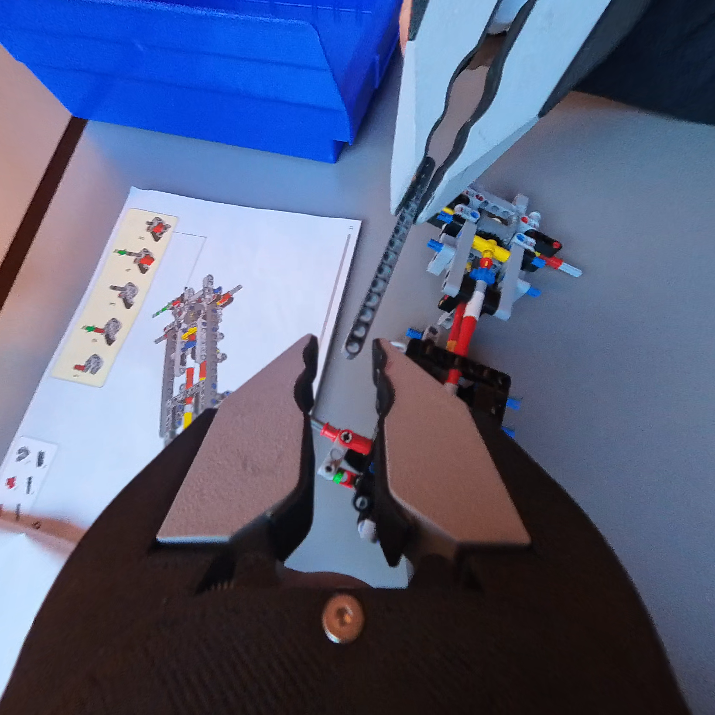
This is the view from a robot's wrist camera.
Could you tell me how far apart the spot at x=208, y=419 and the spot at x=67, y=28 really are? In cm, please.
Approximately 32.9 centimeters.

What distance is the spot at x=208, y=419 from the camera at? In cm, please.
Depth: 8.9 centimeters.

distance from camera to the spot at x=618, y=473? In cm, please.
20.5 centimeters from the camera.

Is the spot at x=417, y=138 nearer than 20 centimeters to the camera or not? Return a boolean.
True

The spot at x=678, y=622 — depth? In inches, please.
It's about 7.0 inches away.

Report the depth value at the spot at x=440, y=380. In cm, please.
18.4 centimeters, roughly.

